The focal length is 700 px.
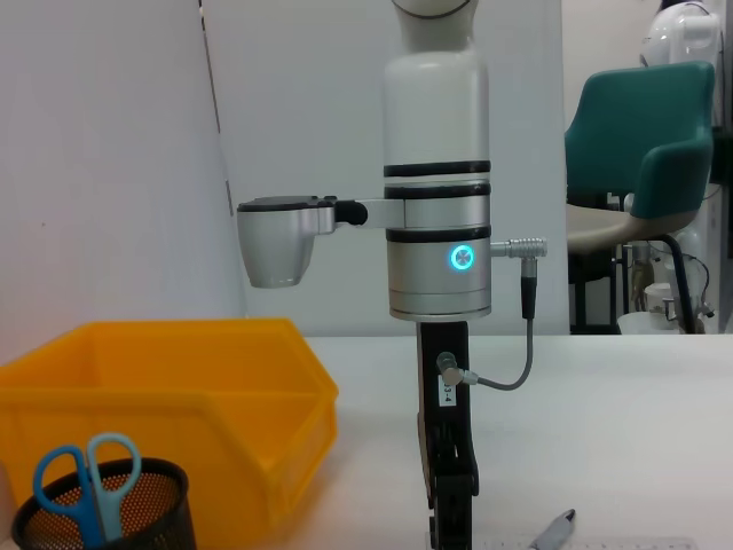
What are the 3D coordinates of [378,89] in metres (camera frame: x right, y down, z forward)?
(0.022, -0.213, 0.792)

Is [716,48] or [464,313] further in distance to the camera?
[716,48]

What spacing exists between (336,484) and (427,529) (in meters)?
0.09

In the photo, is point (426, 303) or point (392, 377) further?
point (392, 377)

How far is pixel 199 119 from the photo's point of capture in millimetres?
810

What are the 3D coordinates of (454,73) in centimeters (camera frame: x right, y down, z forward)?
(4.3, -9.2, 31.5)

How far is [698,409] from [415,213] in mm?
388

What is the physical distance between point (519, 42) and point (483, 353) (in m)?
0.33

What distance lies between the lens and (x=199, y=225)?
80.0cm

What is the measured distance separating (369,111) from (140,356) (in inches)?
15.28

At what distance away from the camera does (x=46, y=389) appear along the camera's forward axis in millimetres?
455

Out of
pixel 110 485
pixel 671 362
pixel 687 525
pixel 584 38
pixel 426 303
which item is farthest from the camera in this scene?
pixel 584 38

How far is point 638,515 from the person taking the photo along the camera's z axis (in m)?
0.45

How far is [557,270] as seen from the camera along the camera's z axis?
797 mm

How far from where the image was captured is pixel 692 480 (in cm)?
48.4

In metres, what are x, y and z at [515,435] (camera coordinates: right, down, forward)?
(0.128, 0.129, 0.570)

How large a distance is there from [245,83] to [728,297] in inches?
64.10

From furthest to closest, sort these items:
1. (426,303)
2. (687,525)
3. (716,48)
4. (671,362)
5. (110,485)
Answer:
(716,48), (671,362), (687,525), (110,485), (426,303)

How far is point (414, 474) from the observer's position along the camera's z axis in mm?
529

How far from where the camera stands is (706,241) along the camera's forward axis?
185.4 cm

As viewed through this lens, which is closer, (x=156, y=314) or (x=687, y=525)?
(x=687, y=525)

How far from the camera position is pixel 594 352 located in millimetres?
723

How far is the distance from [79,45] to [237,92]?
0.800 feet
